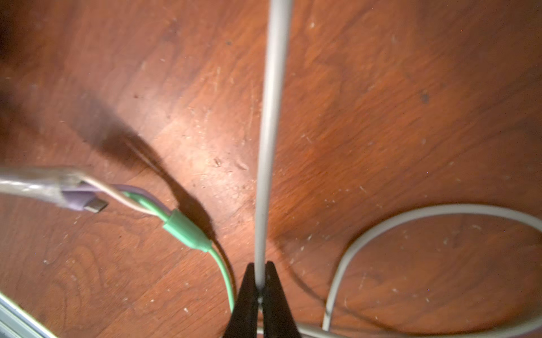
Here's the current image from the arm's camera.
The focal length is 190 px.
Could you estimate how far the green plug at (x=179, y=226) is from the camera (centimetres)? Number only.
10.2
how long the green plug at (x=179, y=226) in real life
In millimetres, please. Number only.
30
